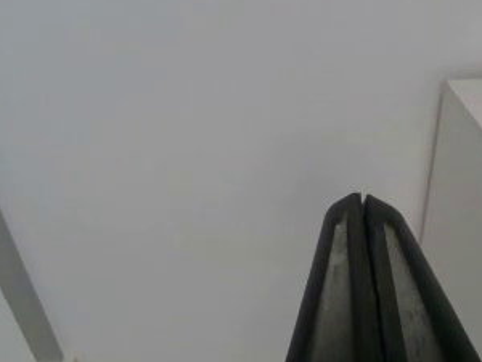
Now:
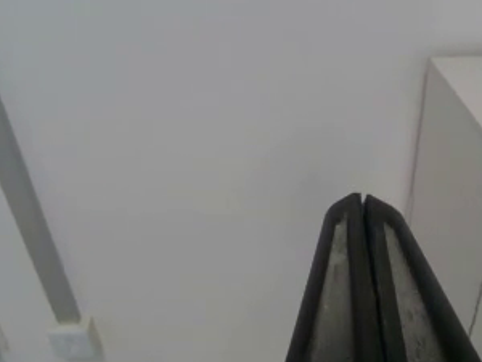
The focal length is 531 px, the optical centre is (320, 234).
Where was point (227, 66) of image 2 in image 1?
[216, 90]
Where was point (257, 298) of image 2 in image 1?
[254, 335]
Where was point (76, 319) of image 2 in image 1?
[58, 360]
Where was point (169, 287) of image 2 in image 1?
[157, 325]
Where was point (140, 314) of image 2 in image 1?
[127, 353]
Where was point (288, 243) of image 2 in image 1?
[286, 279]
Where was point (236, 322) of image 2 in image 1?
[232, 360]
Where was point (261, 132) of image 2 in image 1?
[255, 162]
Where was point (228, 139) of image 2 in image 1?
[219, 169]
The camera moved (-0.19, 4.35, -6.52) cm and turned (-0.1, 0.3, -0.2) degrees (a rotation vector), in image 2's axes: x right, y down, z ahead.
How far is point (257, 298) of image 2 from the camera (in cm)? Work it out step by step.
Match in image 1: (254, 335)
Lens distortion: small
With the camera's turn undone = (254, 335) rotated by (0.1, -0.3, 0.2) degrees = (251, 334)
Parallax in y = 334 - 298 = 36 px
Pixels from centre = 334 - 234 = 100 px
Depth = (focal length · move down - pixels from centre · move ahead) / parallax = (531 · 4.35 - 100 · (-6.52)) / 36 = (2309.85 - (-652)) / 36 = 2961.85 / 36 = 82.3 cm
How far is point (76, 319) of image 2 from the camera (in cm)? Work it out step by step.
Match in image 1: (58, 360)
Lens distortion: small
With the camera's turn undone = (58, 360) rotated by (0.1, -0.3, 0.2) degrees = (54, 358)
Parallax in y = 358 - 319 = 39 px
Pixels from centre = 358 - 234 = 124 px
Depth = (focal length · move down - pixels from centre · move ahead) / parallax = (531 · 4.35 - 124 · (-6.52)) / 39 = (2309.85 - (-808.48)) / 39 = 3118.33 / 39 = 80.0 cm
